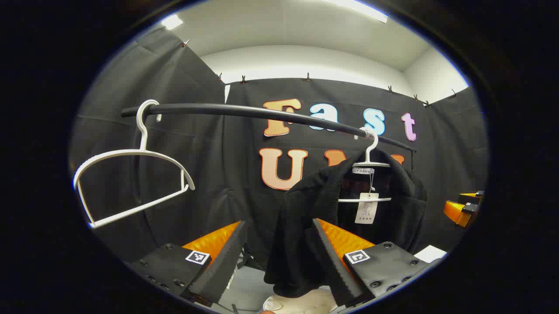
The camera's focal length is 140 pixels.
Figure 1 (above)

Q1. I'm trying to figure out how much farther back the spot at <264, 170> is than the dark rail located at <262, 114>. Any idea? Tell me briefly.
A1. Roughly 0.751 metres farther from the camera.

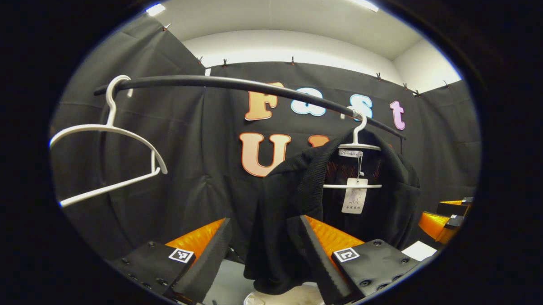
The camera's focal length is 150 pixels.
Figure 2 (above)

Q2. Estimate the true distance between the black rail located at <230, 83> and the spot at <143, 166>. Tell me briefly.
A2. Approximately 0.757 metres.

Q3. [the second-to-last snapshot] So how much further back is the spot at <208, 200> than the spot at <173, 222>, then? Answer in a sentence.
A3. It's 0.267 metres farther away.

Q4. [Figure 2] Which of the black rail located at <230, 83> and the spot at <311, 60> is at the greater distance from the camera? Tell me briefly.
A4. Looks like the spot at <311, 60>.

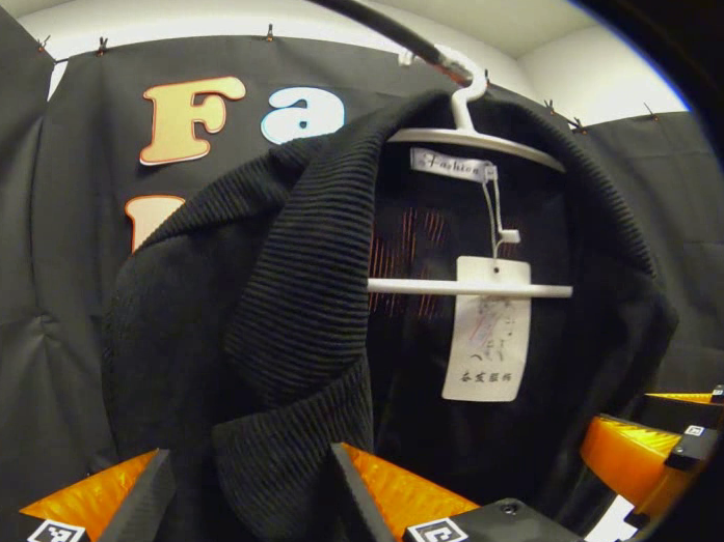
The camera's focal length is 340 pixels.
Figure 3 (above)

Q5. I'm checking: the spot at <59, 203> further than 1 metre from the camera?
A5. No

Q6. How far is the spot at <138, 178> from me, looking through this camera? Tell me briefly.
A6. Roughly 0.656 metres from the viewpoint.

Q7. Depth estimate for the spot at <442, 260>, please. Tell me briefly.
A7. Estimated at 0.187 metres.

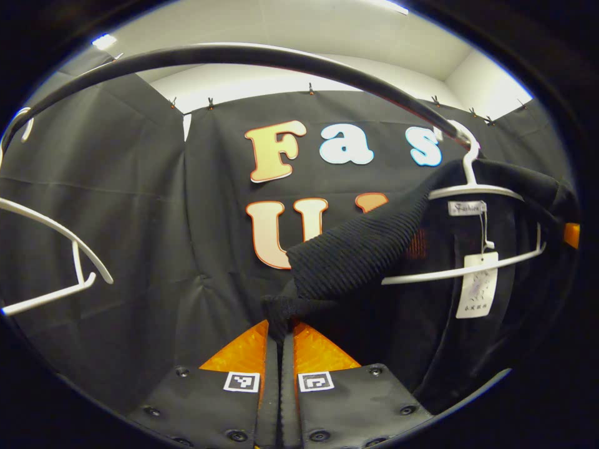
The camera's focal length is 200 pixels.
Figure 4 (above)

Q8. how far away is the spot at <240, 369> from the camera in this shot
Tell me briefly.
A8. Close to 0.062 metres.

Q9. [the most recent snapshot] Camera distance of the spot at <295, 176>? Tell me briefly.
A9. About 0.824 metres.

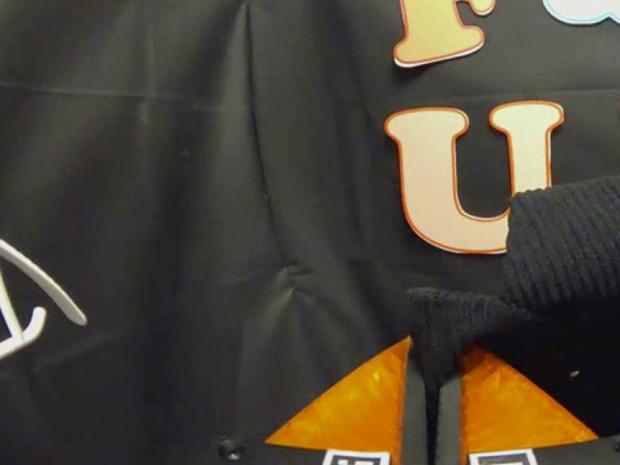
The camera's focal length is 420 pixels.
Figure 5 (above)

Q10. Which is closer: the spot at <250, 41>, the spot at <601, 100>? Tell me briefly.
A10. Going with the spot at <601, 100>.

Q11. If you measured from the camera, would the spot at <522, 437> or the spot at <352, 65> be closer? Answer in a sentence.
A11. The spot at <522, 437> is the nearer one.

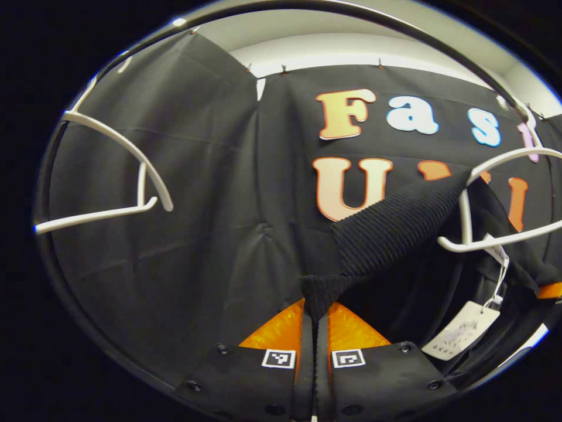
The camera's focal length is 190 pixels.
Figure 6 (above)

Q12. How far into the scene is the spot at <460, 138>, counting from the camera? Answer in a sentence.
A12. The camera is 0.465 metres from the spot at <460, 138>.

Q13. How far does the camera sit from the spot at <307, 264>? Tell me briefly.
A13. Estimated at 0.875 metres.

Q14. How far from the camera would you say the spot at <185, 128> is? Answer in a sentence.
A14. The spot at <185, 128> sits about 0.641 metres away.

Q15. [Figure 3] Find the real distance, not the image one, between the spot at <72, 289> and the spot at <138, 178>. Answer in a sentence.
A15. It comes to 0.367 metres.

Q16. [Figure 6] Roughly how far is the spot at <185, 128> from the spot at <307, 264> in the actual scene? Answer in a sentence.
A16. It comes to 0.897 metres.

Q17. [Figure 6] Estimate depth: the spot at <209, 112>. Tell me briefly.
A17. 0.710 metres or so.

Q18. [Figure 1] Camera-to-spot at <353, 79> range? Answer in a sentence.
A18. Its depth is about 1.001 metres.

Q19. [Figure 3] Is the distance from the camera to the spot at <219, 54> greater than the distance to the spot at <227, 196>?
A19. Yes

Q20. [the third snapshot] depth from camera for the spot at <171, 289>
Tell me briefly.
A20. 0.135 metres.

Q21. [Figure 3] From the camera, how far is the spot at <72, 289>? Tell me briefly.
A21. Somewhere near 0.578 metres.

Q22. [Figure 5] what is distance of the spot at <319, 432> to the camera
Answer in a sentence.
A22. The spot at <319, 432> sits about 0.092 metres away.

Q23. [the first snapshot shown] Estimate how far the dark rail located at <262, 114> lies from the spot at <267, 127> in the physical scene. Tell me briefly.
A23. 0.813 metres

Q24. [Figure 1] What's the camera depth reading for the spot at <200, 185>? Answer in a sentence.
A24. I'd estimate 0.792 metres.

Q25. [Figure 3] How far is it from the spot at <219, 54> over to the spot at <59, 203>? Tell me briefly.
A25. 0.701 metres or so.

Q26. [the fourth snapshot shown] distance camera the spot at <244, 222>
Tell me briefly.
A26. Around 0.835 metres.

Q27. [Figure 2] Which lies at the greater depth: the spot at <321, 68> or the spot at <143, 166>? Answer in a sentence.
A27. The more distant is the spot at <321, 68>.

